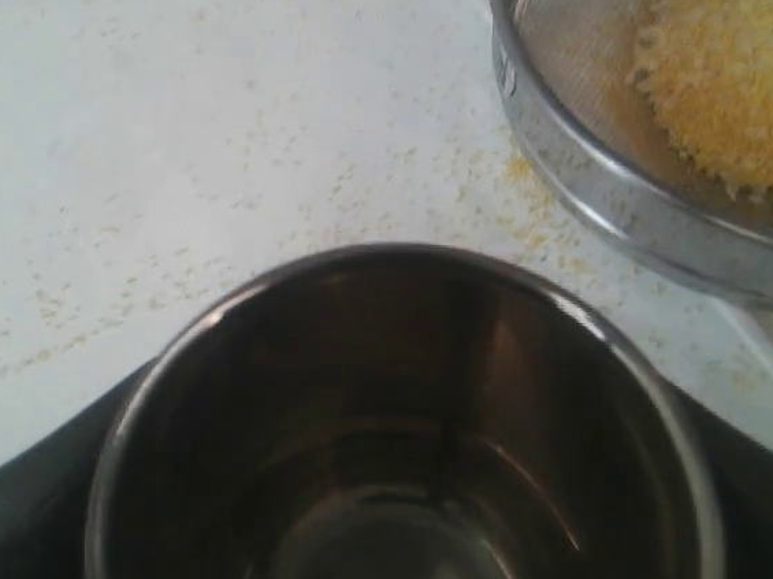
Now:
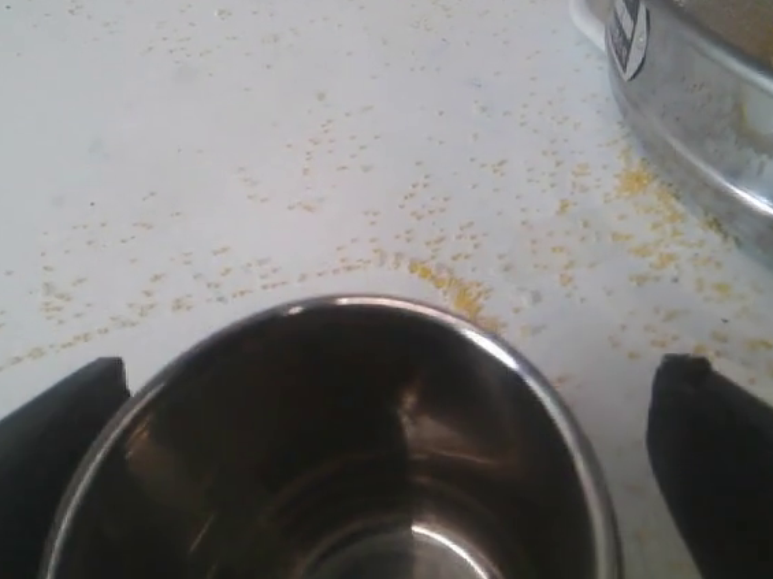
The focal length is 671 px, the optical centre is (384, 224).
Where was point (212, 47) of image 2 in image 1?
[141, 27]
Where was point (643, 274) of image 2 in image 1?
[520, 255]
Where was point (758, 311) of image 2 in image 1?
[603, 282]
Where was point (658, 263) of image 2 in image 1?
[531, 244]
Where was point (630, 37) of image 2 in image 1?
[504, 65]
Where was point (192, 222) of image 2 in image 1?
[152, 224]
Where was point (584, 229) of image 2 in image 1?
[477, 215]
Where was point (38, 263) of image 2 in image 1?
[27, 271]
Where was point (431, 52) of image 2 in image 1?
[347, 30]
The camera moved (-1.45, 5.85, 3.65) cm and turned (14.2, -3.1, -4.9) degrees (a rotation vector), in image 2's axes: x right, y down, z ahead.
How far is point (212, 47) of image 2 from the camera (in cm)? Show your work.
Match in image 1: (141, 27)
Lens distortion: small
Corrected for the turn = (141, 27) rotated by (-14.2, 3.1, 4.9) degrees = (200, 183)
Shift in y = 183 − 47 = 136 px
Pixels from centre = 183 − 224 = -41 px
Depth = (focal length × move down − pixels from centre × move ahead) / shift = (671 × 5.85 − (-41) × 3.65) / 136 = (3925.35 − (-149.65)) / 136 = 4075 / 136 = 30.0 cm
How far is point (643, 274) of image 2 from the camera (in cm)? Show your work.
Match in image 1: (520, 255)
Lens distortion: small
Corrected for the turn = (520, 255) rotated by (-14.2, 3.1, 4.9) degrees = (555, 443)
Shift in y = 443 − 274 = 169 px
Pixels from centre = 443 − 224 = 219 px
Depth = (focal length × move down − pixels from centre × move ahead) / shift = (671 × 5.85 − 219 × 3.65) / 169 = (3925.35 − 799.35) / 169 = 3126 / 169 = 18.5 cm
